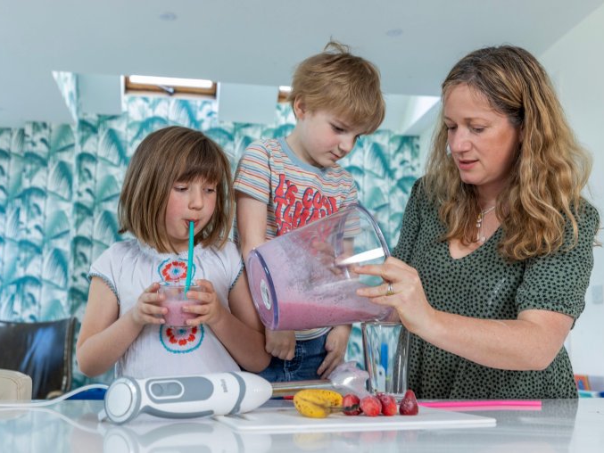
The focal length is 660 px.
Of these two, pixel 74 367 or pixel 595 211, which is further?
pixel 74 367

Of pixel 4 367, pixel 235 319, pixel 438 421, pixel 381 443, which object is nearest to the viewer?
pixel 381 443

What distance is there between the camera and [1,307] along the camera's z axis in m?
6.68

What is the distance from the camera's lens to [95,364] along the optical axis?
125 cm

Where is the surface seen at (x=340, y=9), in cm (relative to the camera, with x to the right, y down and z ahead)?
(25, -140, 426)

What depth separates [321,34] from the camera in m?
4.69

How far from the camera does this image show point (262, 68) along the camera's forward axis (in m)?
5.39

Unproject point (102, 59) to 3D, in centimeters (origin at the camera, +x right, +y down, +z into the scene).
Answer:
(-156, -131, 523)

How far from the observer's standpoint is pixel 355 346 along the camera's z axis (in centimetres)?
677

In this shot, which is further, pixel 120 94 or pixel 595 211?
pixel 120 94

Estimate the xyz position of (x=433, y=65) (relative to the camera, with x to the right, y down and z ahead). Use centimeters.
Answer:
(103, -126, 519)

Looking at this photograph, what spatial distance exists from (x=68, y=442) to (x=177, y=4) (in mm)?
3946

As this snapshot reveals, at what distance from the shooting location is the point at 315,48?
4.97m

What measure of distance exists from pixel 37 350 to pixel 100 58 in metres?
2.32

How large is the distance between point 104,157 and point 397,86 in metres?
3.13

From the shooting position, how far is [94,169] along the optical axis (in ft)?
22.5

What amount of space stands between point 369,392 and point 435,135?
2.48 ft

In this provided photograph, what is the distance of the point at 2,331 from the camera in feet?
17.3

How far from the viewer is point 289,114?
23.2 ft

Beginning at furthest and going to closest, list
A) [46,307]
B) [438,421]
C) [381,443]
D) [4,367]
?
[46,307] > [4,367] > [438,421] > [381,443]

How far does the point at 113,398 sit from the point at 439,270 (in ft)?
2.56

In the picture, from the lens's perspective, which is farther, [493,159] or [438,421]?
[493,159]

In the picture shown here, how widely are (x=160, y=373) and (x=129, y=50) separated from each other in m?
4.19
